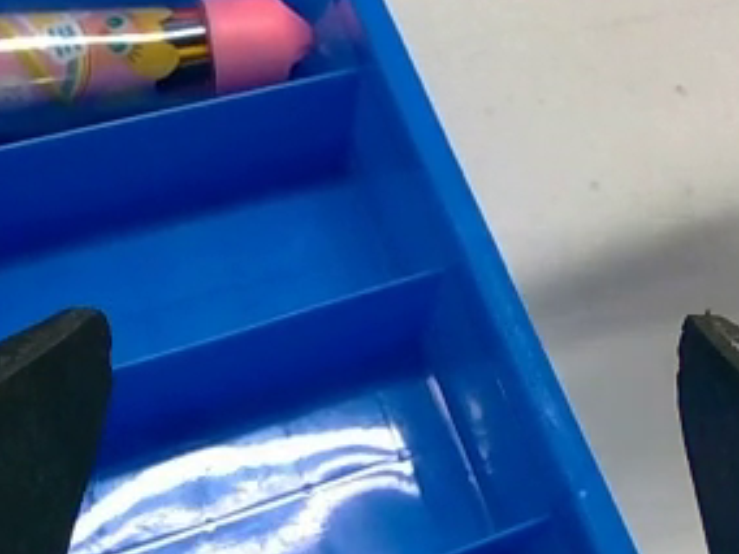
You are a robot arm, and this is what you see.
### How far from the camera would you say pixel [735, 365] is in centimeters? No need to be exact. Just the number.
12

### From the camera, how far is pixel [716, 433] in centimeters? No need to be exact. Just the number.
13

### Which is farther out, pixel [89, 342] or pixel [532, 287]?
pixel [532, 287]

